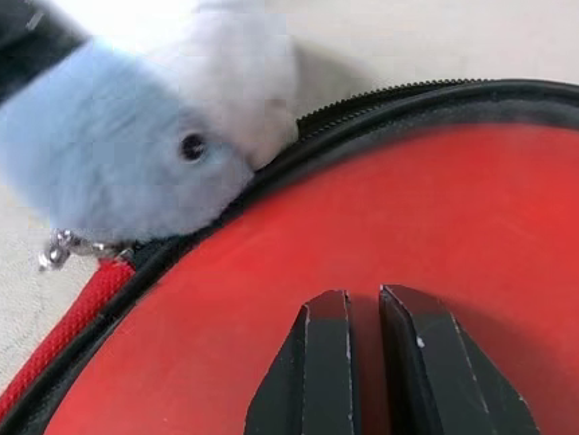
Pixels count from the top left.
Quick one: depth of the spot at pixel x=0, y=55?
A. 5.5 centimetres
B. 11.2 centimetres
B. 11.2 centimetres
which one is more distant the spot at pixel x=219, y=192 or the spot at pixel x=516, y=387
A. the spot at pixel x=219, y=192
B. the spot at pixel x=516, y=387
A. the spot at pixel x=219, y=192
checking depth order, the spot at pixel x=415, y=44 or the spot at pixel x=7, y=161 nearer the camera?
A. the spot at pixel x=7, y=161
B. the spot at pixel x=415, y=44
A. the spot at pixel x=7, y=161
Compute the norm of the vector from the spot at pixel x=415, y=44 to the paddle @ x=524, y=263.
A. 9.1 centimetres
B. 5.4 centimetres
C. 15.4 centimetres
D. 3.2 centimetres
A. 9.1 centimetres
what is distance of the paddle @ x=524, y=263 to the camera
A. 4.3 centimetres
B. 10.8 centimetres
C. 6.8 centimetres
B. 10.8 centimetres
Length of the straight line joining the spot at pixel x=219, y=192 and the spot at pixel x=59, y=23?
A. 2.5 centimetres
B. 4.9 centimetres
B. 4.9 centimetres
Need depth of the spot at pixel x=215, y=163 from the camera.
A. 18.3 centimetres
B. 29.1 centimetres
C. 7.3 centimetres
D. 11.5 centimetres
D. 11.5 centimetres
